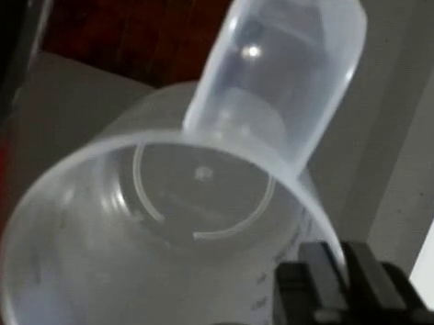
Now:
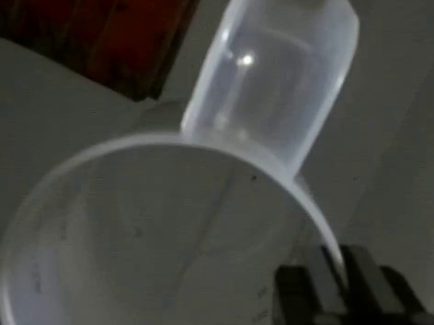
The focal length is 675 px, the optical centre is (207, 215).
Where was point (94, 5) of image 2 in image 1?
[169, 45]
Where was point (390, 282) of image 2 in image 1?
on the gripper
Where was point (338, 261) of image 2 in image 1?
on the gripper
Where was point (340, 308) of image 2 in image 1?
on the gripper
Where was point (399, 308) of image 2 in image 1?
on the gripper
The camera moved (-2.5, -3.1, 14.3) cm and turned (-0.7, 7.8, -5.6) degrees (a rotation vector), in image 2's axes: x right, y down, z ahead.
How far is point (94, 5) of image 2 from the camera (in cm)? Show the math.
Match in image 1: (169, 45)
Lens distortion: small
Without the rotation = (169, 45) rotated by (0.7, -7.8, 5.6) degrees = (93, 26)
Shift in y = 26 - 5 = 21 px
Pixels from centre = 26 - 215 = -189 px
Depth = (focal length * move down - pixels from centre * move ahead) / shift = (675 * (-3.1) - (-189) * 14.3) / 21 = (-2092.5 - (-2702.7)) / 21 = 610.2 / 21 = 29.1 cm
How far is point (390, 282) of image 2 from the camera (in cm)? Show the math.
Match in image 1: it moves with the camera, so can't triangulate
Estimated depth ≈ 14.7 cm
